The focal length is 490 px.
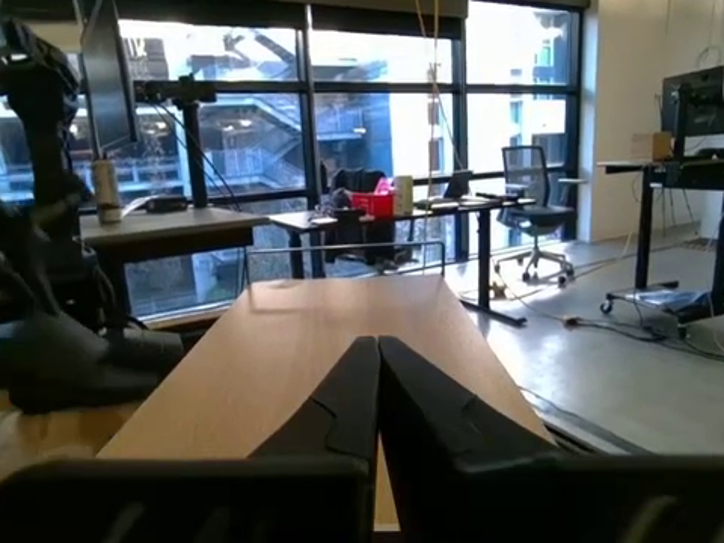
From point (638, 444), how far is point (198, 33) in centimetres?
338.4

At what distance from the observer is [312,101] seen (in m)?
3.638

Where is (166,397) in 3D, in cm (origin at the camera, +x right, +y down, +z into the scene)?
(-11.3, 7.3, 27.7)

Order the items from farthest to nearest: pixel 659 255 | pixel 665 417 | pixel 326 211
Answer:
pixel 659 255
pixel 326 211
pixel 665 417

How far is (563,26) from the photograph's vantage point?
14.700 feet

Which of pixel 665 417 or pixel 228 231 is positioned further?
pixel 665 417

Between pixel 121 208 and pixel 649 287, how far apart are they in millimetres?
3362

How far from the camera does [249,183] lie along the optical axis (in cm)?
354.4

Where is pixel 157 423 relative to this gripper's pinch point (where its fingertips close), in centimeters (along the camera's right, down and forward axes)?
(-11.1, 6.0, 13.9)

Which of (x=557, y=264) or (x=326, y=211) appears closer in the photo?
(x=326, y=211)

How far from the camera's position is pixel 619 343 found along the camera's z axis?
2829 mm

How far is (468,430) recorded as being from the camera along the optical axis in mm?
66

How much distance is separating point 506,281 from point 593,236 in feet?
4.666

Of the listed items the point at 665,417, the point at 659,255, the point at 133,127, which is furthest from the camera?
the point at 659,255

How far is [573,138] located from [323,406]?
519.0cm

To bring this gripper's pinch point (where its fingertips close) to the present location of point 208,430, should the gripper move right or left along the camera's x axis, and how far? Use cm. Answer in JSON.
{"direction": "left", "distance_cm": 8.2}

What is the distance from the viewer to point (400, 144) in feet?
13.204

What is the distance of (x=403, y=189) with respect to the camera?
8.784ft

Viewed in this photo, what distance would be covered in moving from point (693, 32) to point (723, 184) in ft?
7.579

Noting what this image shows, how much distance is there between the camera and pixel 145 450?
223 mm

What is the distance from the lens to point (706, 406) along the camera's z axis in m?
2.150

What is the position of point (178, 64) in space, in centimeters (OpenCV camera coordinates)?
(-123.2, -139.0, 321.0)

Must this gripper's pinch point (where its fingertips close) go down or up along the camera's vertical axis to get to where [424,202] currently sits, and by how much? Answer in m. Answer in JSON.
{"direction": "up", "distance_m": 0.434}

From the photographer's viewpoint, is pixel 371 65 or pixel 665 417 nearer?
pixel 665 417

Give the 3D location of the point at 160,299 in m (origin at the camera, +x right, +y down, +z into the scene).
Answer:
(-1.292, 0.179, 3.063)

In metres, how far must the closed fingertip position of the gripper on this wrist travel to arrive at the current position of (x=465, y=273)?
3.931

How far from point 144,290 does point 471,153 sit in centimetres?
289.3
